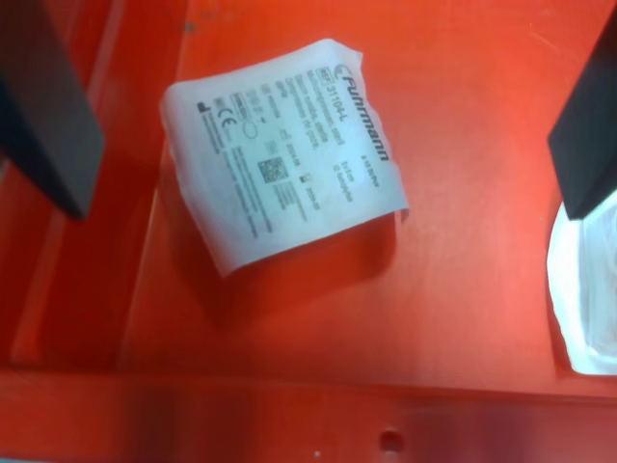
How wide do my fingers need to spread to hold the small white printed bandage packet? Roughly is fine. Answer: 3 in
Depth estimate for the small white printed bandage packet, please. Roughly is fine. Answer: 8 in
